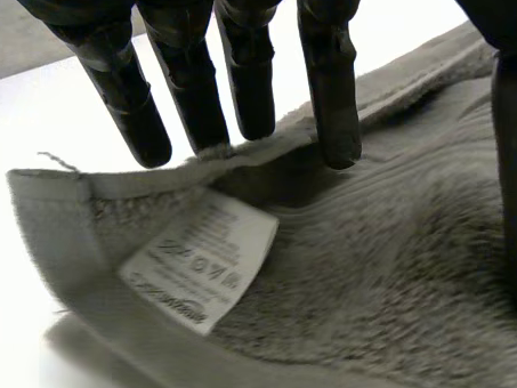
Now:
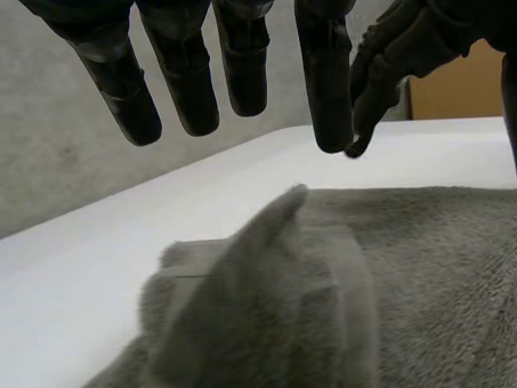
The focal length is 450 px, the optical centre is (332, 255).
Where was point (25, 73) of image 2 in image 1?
out of view
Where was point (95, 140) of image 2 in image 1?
out of view
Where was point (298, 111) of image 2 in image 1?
out of view
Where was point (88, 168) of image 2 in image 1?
out of view
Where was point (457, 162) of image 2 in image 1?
out of view
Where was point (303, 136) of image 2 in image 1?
out of view
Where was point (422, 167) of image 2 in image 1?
out of view
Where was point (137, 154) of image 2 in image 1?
out of view
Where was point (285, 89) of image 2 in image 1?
out of view
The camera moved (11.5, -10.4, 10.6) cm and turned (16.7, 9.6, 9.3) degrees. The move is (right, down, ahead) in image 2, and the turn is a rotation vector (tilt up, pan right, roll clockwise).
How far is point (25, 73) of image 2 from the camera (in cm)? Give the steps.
Same point in image 1: out of view, so can't triangulate
Depth by eye: about 56.0 cm
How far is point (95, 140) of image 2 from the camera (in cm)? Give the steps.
Same point in image 1: out of view, so can't triangulate
Depth by eye: about 63.9 cm
